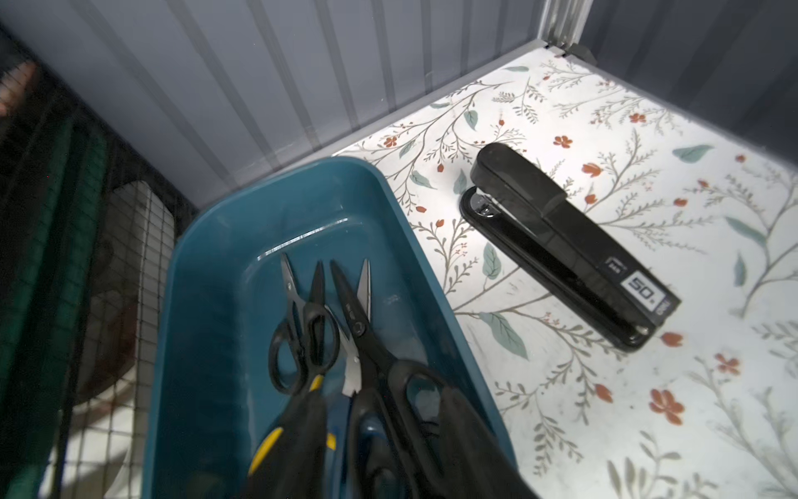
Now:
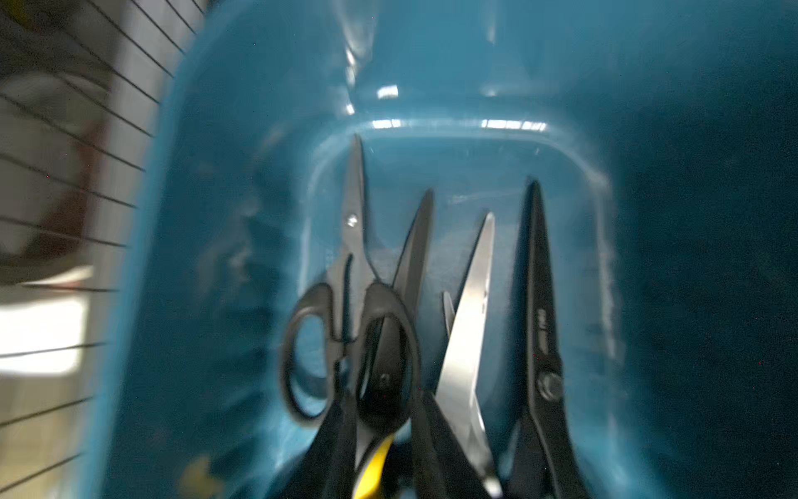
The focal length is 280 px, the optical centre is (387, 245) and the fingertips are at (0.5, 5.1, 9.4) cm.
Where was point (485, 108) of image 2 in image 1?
[316, 224]
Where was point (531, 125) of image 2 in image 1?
[340, 221]
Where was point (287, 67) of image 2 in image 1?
[223, 247]
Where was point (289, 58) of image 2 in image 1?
[223, 243]
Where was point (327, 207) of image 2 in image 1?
[253, 299]
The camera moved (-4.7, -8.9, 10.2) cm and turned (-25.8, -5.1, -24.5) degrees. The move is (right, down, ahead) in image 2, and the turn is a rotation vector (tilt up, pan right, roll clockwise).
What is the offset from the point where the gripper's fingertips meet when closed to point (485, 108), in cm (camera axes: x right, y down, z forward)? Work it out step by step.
In image 1: (316, 224)
Lens distortion: small
Without the rotation = (316, 224) rotated by (25.8, 5.1, 24.5) degrees = (379, 60)
Shift in x = 379 - 485 = -106 px
Pixels from centre = 379 - 387 = -8 px
Depth = (focal length × move right - pixels from centre × move ahead) / shift = (280 × (-4.7) - (-8) × 10.2) / (-106) = (-1316 - (-81.6)) / (-106) = -1234.4 / (-106) = 11.6 cm
Right of the camera ≈ 4.1 cm
Down from the camera ≈ -5.3 cm
From the fingertips = (right, down, depth) - fingertips = (4.1, -5.3, 11.6) - (0.5, 5.1, 9.4) = (3.6, -10.4, 2.2) cm
Between the fingers? no
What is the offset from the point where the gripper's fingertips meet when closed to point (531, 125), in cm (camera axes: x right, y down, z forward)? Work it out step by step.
In image 1: (340, 221)
Lens distortion: small
Without the rotation = (340, 221) rotated by (25.8, 5.1, 24.5) degrees = (405, 68)
Shift in x = 405 - 531 = -126 px
Pixels from centre = 405 - 387 = 18 px
Depth = (focal length × move right - pixels from centre × move ahead) / shift = (280 × (-4.7) - 18 × 10.2) / (-126) = (-1316 - 183.6) / (-126) = -1499.6 / (-126) = 11.9 cm
Right of the camera ≈ 6.1 cm
Down from the camera ≈ -4.8 cm
From the fingertips = (right, down, depth) - fingertips = (6.1, -4.8, 11.9) - (0.5, 5.1, 9.4) = (5.6, -9.9, 2.5) cm
Between the fingers? no
